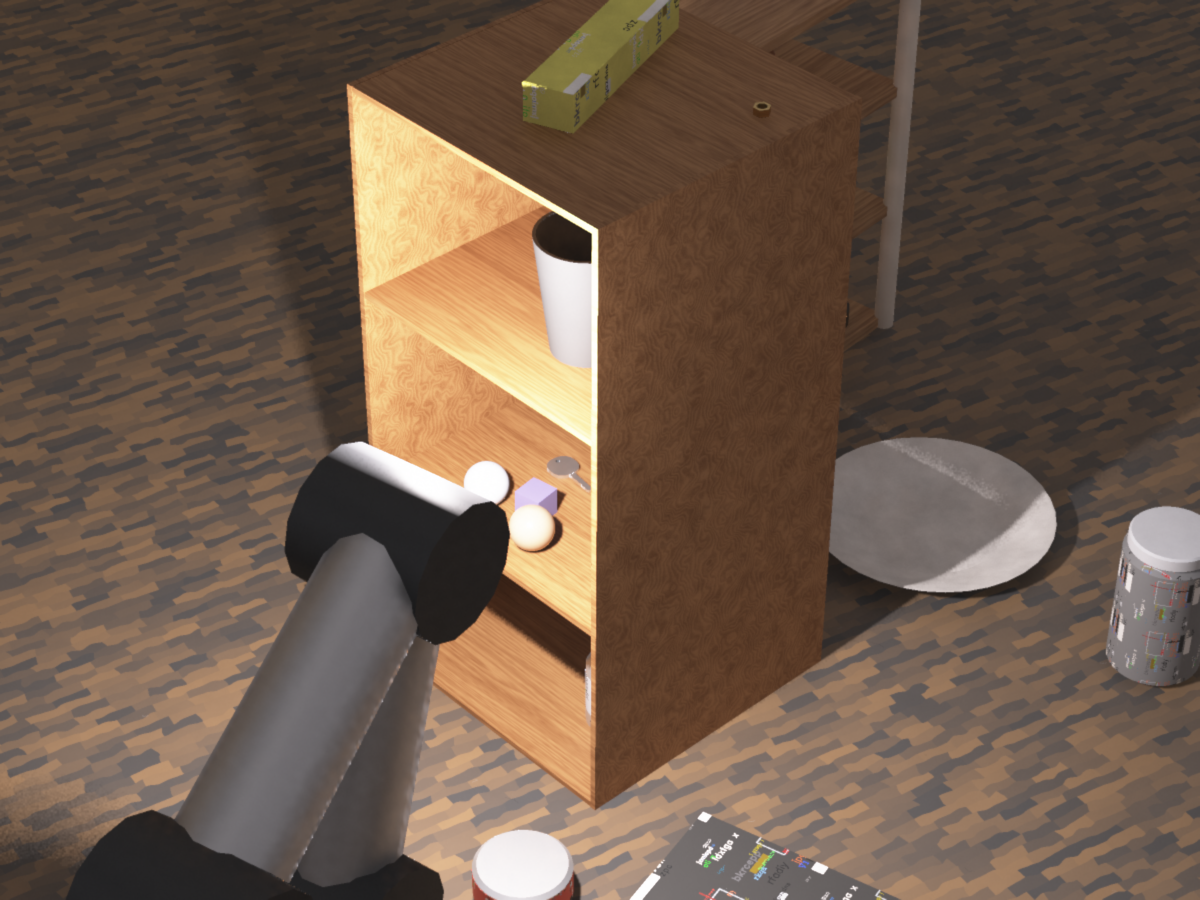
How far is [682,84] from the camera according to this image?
2.111m

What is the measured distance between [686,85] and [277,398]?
32.36 inches

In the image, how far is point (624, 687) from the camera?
2243 mm

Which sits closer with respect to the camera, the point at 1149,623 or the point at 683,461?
the point at 683,461

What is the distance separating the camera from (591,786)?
7.501 ft

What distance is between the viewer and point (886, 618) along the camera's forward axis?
250.4 cm

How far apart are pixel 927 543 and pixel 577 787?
48.3 cm

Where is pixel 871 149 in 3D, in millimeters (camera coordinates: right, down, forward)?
(329, -364, 3193)

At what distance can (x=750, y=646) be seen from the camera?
7.730 feet

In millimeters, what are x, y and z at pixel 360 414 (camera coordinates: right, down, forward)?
(-251, -37, 2760)

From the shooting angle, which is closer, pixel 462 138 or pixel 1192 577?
pixel 462 138

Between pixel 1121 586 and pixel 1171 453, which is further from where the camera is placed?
pixel 1171 453

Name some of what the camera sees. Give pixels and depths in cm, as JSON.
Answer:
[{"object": "plate", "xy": [937, 515], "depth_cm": 262.3}, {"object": "ball", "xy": [532, 527], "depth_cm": 223.7}]

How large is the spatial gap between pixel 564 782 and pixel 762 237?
1.774 ft

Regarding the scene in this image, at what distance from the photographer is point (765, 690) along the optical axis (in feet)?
7.906

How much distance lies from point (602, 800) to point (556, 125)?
61.3cm

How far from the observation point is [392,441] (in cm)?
233.8

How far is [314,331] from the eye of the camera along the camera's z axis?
2.880 m
